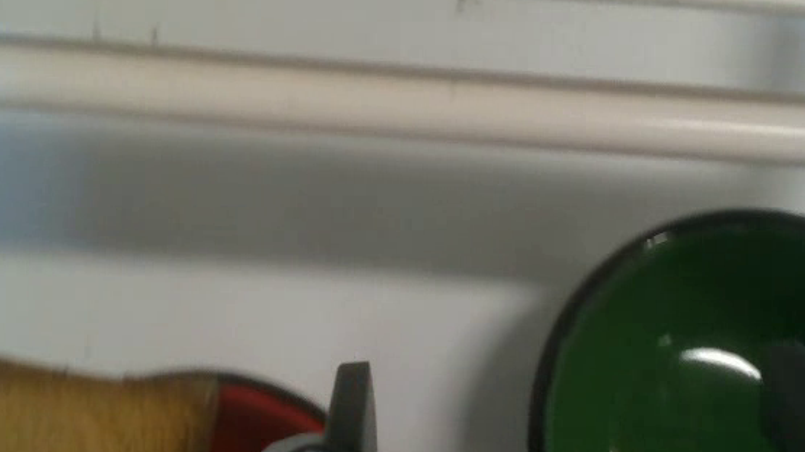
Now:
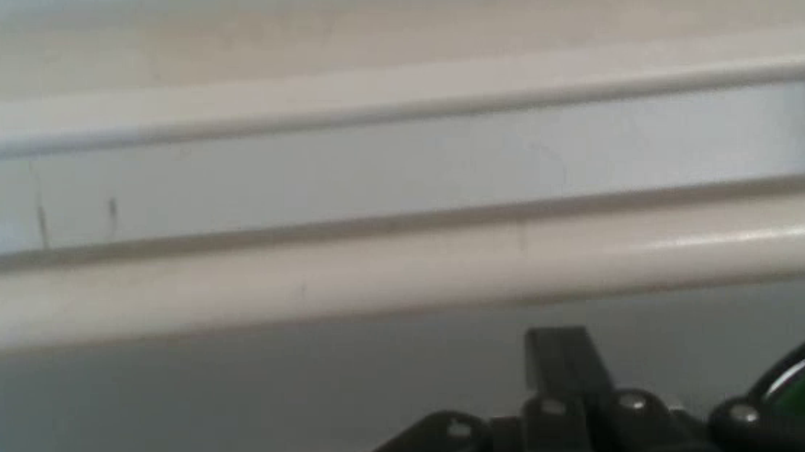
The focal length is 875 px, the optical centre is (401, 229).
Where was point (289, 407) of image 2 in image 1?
[272, 216]
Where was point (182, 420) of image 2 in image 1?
[187, 211]
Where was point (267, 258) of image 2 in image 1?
[267, 74]
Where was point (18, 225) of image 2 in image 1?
[77, 34]
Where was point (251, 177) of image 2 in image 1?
[271, 28]
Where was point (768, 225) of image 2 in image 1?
[628, 110]
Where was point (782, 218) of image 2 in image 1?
[640, 107]
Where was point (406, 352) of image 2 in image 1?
[372, 191]
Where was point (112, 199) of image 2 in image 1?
[156, 25]
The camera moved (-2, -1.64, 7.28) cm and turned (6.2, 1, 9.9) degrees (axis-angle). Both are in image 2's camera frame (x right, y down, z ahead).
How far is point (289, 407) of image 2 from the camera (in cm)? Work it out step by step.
Match in image 1: (272, 216)
Lens distortion: small
Corrected for the turn = (272, 216) rotated by (-6.2, -1, -9.9) degrees = (264, 335)
Disparity in y = 335 - 407 = -72 px
Pixels from centre = 335 - 229 = 106 px
Depth = (focal length × move down - pixels from centre × move ahead) / disparity = (875 × (-1.64) - 106 × 7.28) / (-72) = (-1435 - 771.68) / (-72) = -2206.68 / (-72) = 30.6 cm
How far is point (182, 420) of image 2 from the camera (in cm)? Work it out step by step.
Match in image 1: (187, 211)
Lens distortion: small
Corrected for the turn = (187, 211) rotated by (-6.2, -1, -9.9) degrees = (178, 344)
Disparity in y = 344 - 420 = -76 px
Pixels from centre = 344 - 229 = 115 px
Depth = (focal length × move down - pixels from centre × move ahead) / disparity = (875 × (-1.64) - 115 × 7.28) / (-76) = (-1435 - 837.2) / (-76) = -2272.2 / (-76) = 29.9 cm
